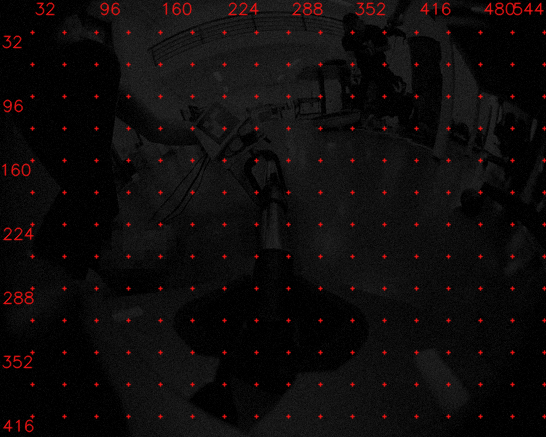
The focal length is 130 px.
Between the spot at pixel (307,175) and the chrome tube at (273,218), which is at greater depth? spot at pixel (307,175)
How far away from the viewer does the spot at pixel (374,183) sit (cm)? 27.4
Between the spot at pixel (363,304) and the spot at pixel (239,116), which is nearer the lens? spot at pixel (363,304)
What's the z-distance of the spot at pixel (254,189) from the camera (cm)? 23.4
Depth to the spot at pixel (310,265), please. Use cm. 16.3
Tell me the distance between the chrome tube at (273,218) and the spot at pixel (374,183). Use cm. 29.4
